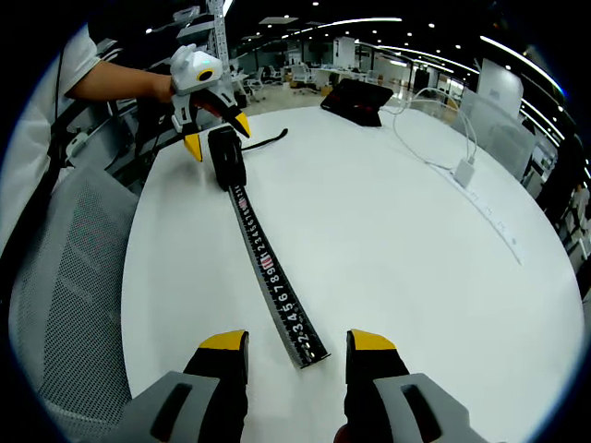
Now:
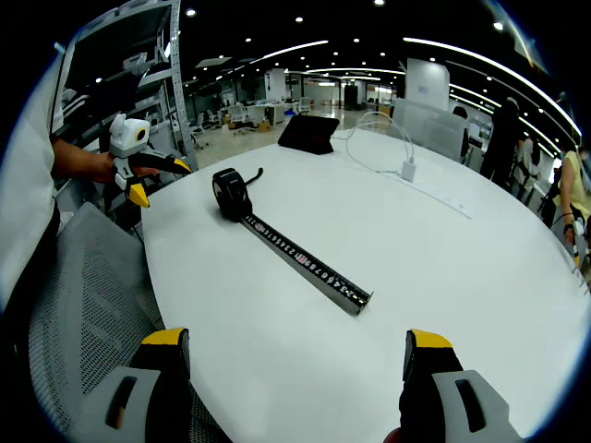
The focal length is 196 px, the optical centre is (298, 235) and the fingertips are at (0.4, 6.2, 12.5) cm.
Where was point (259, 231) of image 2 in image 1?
[241, 208]
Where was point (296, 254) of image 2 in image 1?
[264, 253]
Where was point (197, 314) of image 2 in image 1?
[147, 294]
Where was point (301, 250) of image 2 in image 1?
[270, 250]
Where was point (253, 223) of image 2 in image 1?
[239, 196]
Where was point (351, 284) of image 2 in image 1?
[309, 326]
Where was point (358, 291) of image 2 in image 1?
[316, 340]
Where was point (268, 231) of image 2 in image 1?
[248, 211]
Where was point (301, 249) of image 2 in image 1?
[270, 248]
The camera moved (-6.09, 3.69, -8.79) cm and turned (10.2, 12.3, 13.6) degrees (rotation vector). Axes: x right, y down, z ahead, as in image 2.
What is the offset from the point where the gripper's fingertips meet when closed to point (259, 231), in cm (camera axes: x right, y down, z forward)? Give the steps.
Same point in image 1: (241, 208)
Lens distortion: small
Without the rotation = (241, 208) rotated by (-10.2, -12.3, -13.6) degrees = (191, 263)
Disparity in x = 191 - 259 = -68 px
Pixels from centre = 191 - 298 = -107 px
Depth = (focal length * move right - pixels from centre * move ahead) / disparity = (196 * (-6.09) - (-107) * (-8.79)) / (-68) = (-1193.64 - 940.53) / (-68) = -2134.17 / (-68) = 31.4 cm
Right of the camera = (x - centre x) * depth / focal length = (259 - 298) * 31.4 / 196 = -6.2 cm
Down from the camera = (y - centre y) * depth / focal length = (231 - 235) * 31.4 / 196 = -0.6 cm
Offset = (right, down, depth) - fingertips = (-6.2, -0.6, 31.4) - (0.4, 6.2, 12.5) = (-6.6, -6.8, 18.9) cm
Between the fingers? no
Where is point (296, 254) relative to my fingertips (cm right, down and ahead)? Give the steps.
Same point in image 1: (264, 253)
Lens distortion: small
Without the rotation = (264, 253) rotated by (-10.2, -12.3, -13.6) degrees = (227, 305)
Disparity in x = 227 - 296 = -69 px
Pixels from centre = 227 - 298 = -71 px
Depth = (focal length * move right - pixels from centre * move ahead) / disparity = (196 * (-6.09) - (-71) * (-8.79)) / (-69) = (-1193.64 - 624.09) / (-69) = -1817.73 / (-69) = 26.3 cm
Right of the camera = (x - centre x) * depth / focal length = (296 - 298) * 26.3 / 196 = -0.3 cm
Down from the camera = (y - centre y) * depth / focal length = (254 - 235) * 26.3 / 196 = 2.5 cm
Offset = (right, down, depth) - fingertips = (-0.3, 2.5, 26.3) - (0.4, 6.2, 12.5) = (-0.7, -3.7, 13.8) cm
Between the fingers? no
